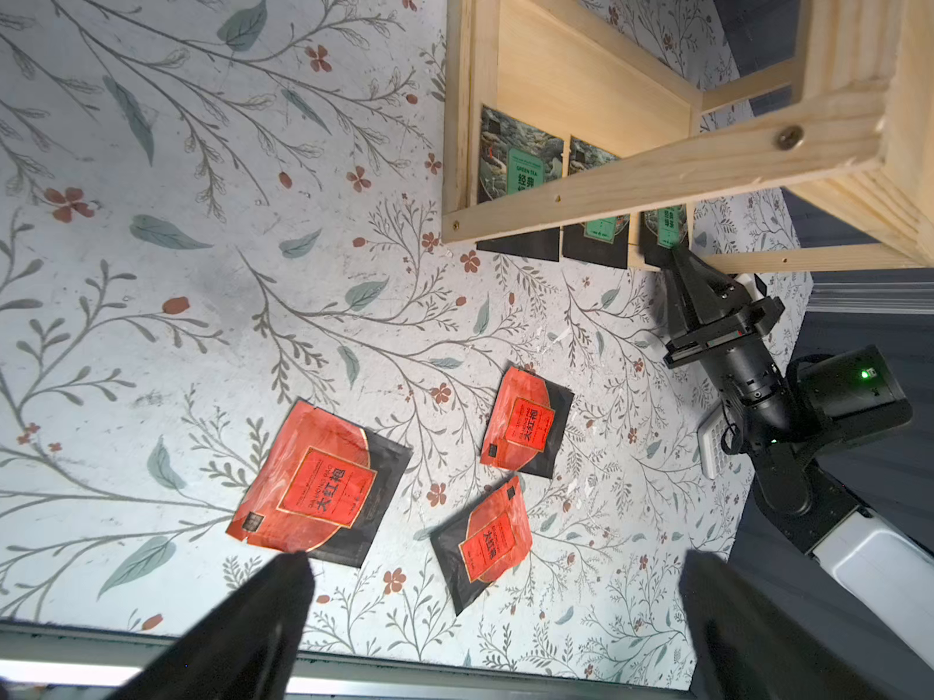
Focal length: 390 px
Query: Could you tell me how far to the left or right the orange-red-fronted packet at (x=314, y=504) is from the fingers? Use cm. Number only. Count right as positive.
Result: -10.9
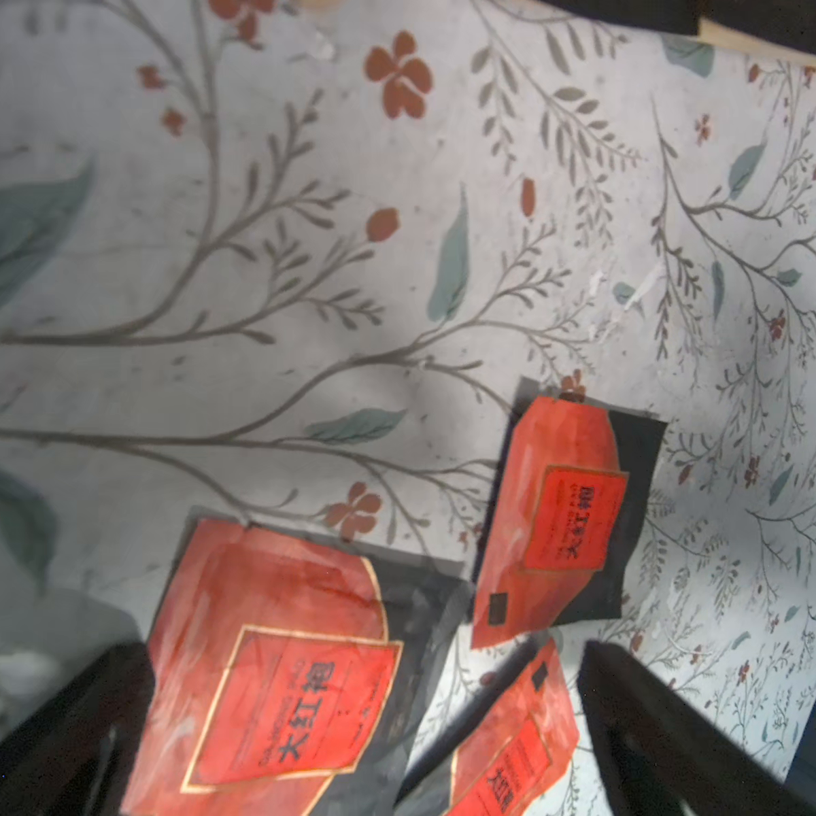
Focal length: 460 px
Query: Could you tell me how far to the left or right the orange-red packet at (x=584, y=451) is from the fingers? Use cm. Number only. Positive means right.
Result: 7.9
